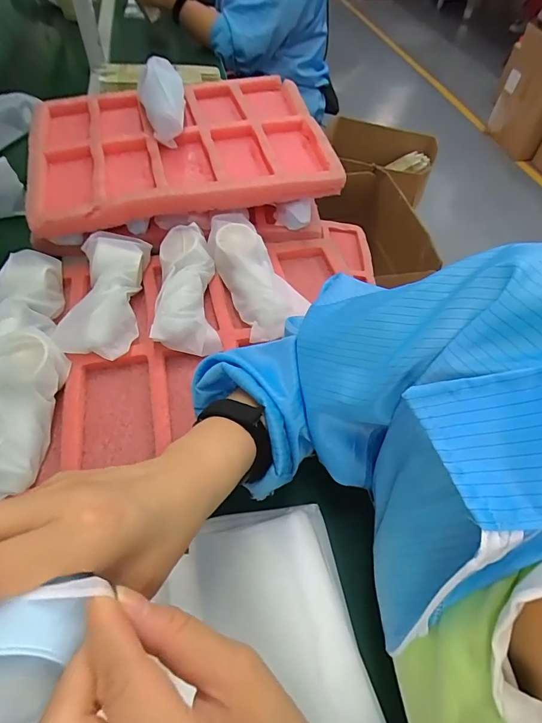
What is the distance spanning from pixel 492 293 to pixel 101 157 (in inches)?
22.51

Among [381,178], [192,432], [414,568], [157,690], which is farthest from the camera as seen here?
[381,178]

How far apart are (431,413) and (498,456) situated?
3.3 cm

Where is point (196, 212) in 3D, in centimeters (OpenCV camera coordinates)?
(-10.4, -20.7, 55.5)

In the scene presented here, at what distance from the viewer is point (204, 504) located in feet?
0.775

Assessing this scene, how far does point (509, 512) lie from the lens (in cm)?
17.0

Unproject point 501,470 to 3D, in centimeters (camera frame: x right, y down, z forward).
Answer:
(10.1, 4.8, 17.5)

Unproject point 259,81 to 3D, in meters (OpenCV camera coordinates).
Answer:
(-0.020, -0.478, 0.679)

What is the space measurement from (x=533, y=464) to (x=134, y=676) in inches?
6.81

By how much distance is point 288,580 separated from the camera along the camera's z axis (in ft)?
1.113

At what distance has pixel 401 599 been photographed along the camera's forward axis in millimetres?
257

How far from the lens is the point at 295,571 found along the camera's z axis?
345mm

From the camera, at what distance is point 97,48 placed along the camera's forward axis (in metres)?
0.911

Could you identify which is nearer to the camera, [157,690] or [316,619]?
[157,690]

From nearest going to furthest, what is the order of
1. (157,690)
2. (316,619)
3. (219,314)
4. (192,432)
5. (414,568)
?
(157,690)
(414,568)
(192,432)
(316,619)
(219,314)

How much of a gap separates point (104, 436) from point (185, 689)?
30.6cm

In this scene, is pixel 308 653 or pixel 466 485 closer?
pixel 466 485

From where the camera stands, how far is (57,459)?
39.6cm

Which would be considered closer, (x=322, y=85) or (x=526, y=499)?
(x=526, y=499)

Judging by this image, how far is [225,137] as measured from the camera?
611mm

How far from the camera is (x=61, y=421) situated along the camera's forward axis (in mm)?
421

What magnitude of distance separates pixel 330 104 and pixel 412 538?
1436 mm

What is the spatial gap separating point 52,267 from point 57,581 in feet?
1.430
